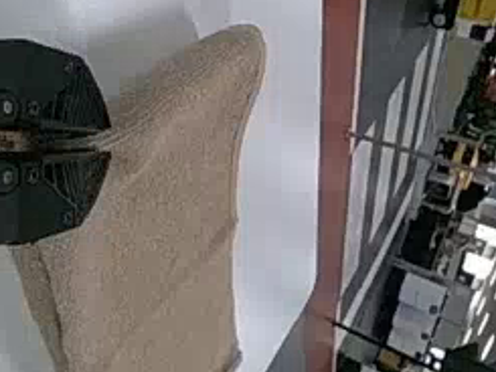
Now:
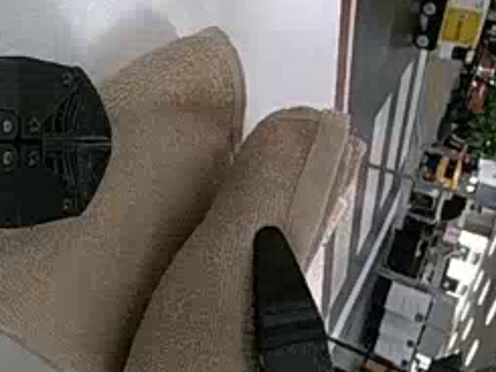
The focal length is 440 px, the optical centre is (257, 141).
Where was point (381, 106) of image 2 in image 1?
[394, 90]
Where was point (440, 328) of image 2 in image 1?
[455, 322]
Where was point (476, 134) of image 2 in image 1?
[494, 122]
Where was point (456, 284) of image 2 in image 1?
[471, 278]
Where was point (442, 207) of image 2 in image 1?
[458, 196]
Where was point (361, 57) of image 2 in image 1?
[374, 31]
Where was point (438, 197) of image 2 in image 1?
[454, 185]
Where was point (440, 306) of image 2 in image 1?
[455, 299]
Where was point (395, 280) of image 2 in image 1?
[409, 270]
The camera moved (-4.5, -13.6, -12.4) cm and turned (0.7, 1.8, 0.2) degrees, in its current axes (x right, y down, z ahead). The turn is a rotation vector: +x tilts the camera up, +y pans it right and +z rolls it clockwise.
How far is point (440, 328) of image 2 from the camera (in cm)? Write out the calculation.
In image 1: (455, 322)
Lens distortion: small
Without the rotation = (455, 322) rotated by (-0.7, -1.8, -0.2) degrees = (440, 325)
Disparity in y = 325 − 328 = -3 px, too small to triangulate
Estimated depth ≈ 854.8 cm
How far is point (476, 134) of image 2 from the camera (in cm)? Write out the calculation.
In image 1: (494, 122)
Lens distortion: small
Without the rotation = (494, 122) rotated by (-0.7, -1.8, -0.2) degrees = (476, 127)
Disparity in y = 127 − 134 = -7 px, too small to triangulate
Estimated depth ≈ 969.3 cm
